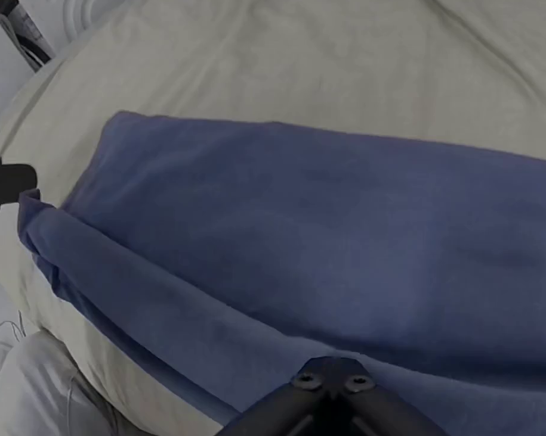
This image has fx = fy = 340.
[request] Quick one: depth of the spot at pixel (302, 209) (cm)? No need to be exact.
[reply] 17 cm
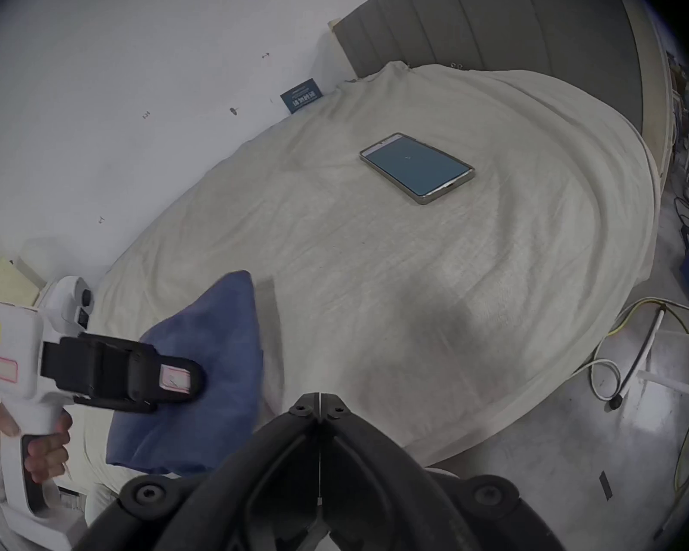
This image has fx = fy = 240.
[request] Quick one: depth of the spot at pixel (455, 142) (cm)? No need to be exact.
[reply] 27 cm
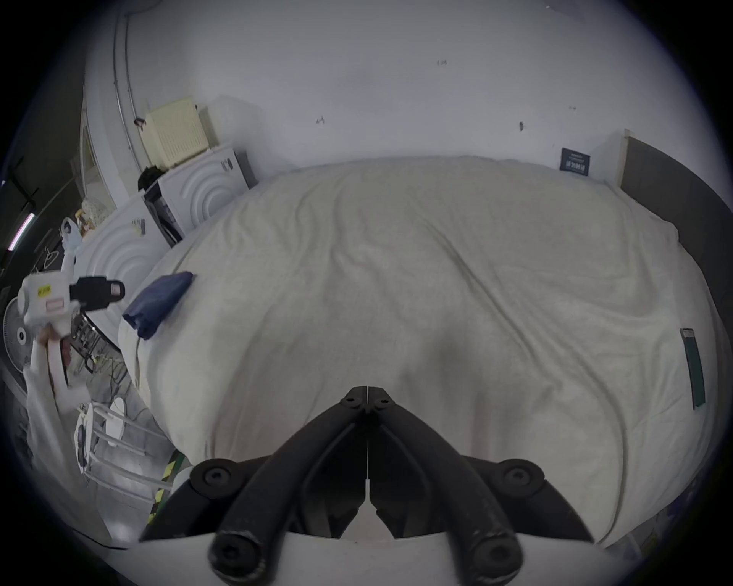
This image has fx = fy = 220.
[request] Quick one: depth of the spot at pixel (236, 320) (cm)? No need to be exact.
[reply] 31 cm
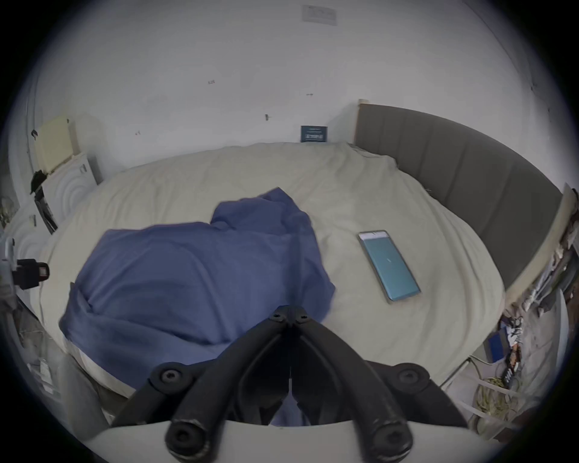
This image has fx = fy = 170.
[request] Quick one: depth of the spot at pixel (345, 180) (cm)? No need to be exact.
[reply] 52 cm
